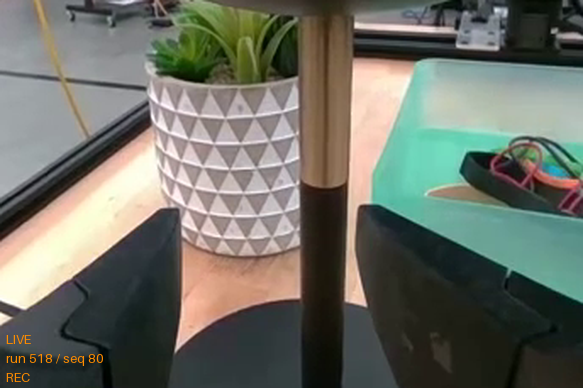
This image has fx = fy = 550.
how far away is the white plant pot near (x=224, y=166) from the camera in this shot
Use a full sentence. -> The depth of the white plant pot near (x=224, y=166) is 0.358 metres.
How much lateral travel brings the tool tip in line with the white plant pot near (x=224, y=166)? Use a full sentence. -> Laterally, the white plant pot near (x=224, y=166) lies away from the gripper tips by 0.005 metres left.
